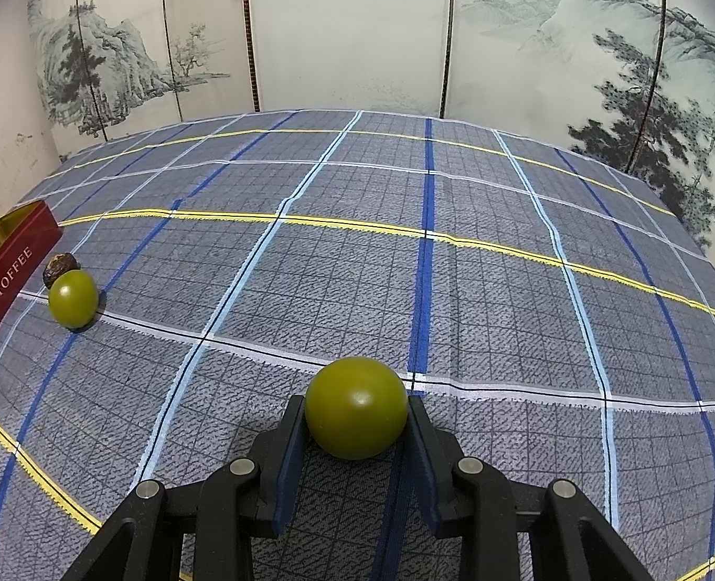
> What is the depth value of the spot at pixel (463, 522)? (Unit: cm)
5.8 cm
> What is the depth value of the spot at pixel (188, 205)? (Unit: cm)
25.1 cm
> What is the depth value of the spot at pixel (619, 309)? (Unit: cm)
16.8 cm
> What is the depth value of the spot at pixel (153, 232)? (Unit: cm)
22.4 cm
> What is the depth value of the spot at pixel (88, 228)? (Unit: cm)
24.6 cm
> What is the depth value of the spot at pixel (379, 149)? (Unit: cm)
32.9 cm
